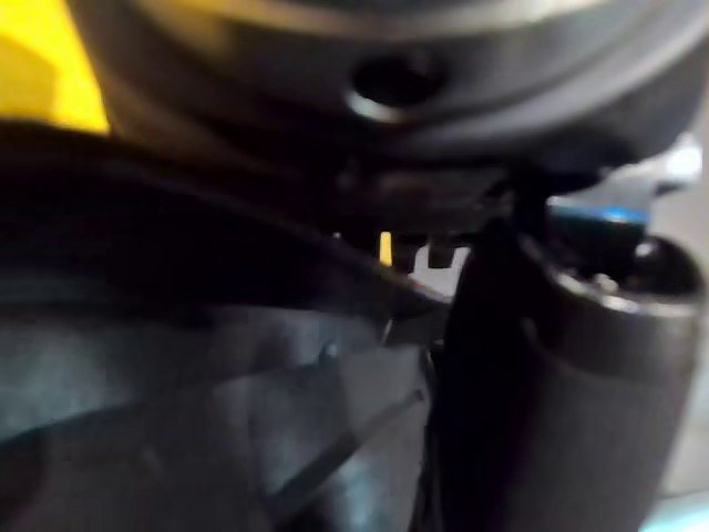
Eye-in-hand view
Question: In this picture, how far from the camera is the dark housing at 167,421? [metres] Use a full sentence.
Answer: The camera is separated from the dark housing at 167,421 by 0.087 m.

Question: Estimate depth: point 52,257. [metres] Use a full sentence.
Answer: The distance from the camera to point 52,257 is 0.064 m.

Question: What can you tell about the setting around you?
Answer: It's hard to tell, because dark, blurry parts close to the camera block most of the view.

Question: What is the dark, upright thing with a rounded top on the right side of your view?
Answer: A black cylinder-like part

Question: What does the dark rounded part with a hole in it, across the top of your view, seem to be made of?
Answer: Black metal or hard plastic

